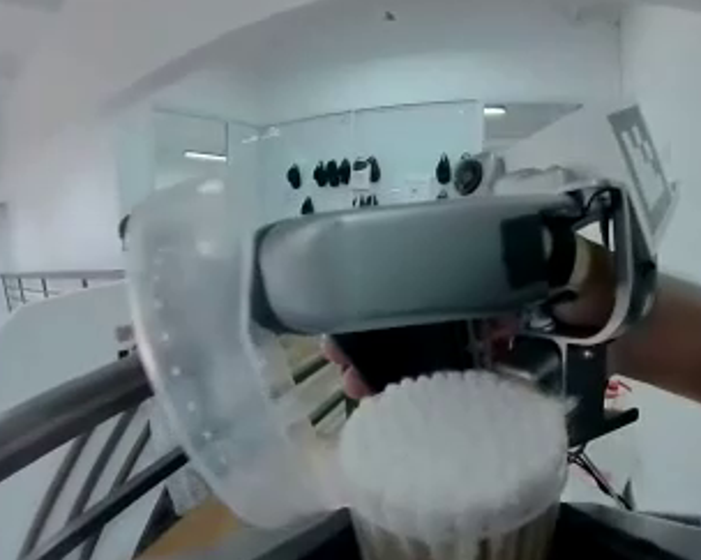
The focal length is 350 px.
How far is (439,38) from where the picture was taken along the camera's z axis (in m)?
2.89

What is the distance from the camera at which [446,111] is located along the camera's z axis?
3077 millimetres

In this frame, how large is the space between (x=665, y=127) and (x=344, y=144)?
2879mm

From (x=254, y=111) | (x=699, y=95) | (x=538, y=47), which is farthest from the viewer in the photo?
(x=254, y=111)

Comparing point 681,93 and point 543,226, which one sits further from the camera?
point 681,93

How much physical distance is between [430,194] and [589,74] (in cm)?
177.1

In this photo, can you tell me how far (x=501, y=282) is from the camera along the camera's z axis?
0.267ft

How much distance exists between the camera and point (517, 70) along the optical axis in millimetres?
2646

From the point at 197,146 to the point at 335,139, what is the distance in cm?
139.9

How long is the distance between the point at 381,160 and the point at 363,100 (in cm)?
64.1

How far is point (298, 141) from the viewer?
12.747 feet

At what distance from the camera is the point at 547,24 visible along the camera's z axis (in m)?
2.41

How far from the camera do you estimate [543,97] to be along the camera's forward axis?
2600 millimetres

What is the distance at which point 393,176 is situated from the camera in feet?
11.19

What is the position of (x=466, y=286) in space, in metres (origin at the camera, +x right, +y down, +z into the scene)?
(0.027, 0.001, 0.080)

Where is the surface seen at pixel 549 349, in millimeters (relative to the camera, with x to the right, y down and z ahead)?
(79, 26, 122)

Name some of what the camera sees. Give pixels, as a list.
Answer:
- container [453,547]
- clear lid [194,381]

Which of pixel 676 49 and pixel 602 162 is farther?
pixel 676 49
